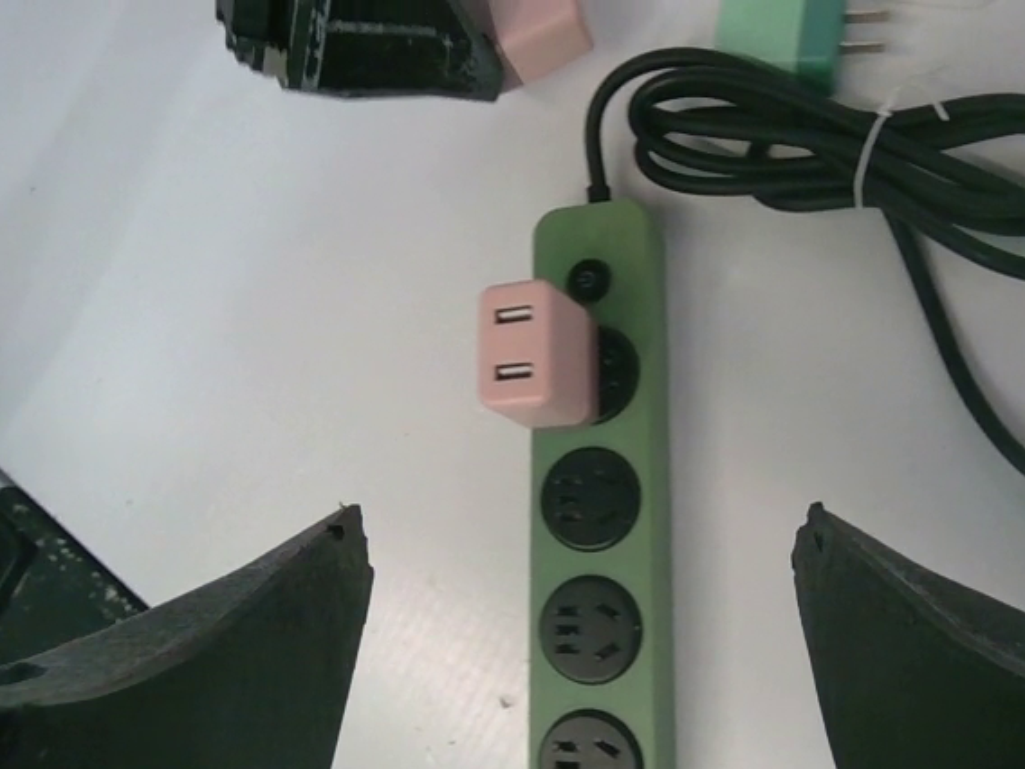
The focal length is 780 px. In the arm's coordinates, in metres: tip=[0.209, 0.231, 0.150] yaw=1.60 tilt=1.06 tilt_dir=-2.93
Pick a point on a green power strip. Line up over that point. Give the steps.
Green power strip: pixel (603, 663)
Spot straight below the gripper: (708, 533)
Gap right in the picture: about -0.030 m
Gap up in the picture: about -0.044 m
Picture right, in the arm's axes = (cos(yaw), sin(yaw)) = (cos(1.60), sin(1.60)) = (-0.029, 1.000)
Picture up, in the arm's axes = (-sin(yaw), cos(yaw)) = (-1.000, -0.029)
Move = gap right * picture right + gap up * picture up = -0.030 * (-0.029, 1.000) + (-0.044) * (-1.000, -0.029) = (0.045, -0.029) m
New position = tip + move = (0.209, 0.231) + (0.045, -0.029) = (0.254, 0.202) m
Distance to move = sqrt(0.045^2 + (-0.029)^2) = 0.054 m
Already lined up (within 0.02 m)? 0.054 >= 0.02, so no
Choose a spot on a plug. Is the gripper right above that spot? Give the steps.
Plug: pixel (535, 320)
Spot straight below the gripper: (708, 533)
Gap right in the picture: about -0.039 m
Gap up in the picture: about 0.062 m
Picture right, in the arm's axes = (cos(yaw), sin(yaw)) = (cos(1.60), sin(1.60)) = (-0.029, 1.000)
Picture up, in the arm's axes = (-sin(yaw), cos(yaw)) = (-1.000, -0.029)
Move = gap right * picture right + gap up * picture up = -0.039 * (-0.029, 1.000) + 0.062 * (-1.000, -0.029) = (-0.061, -0.041) m
New position = tip + move = (0.209, 0.231) + (-0.061, -0.041) = (0.148, 0.190) m
Distance to move = sqrt((-0.061)^2 + (-0.041)^2) = 0.073 m
Lined up (within 0.02 m)? 0.073 >= 0.02, so no
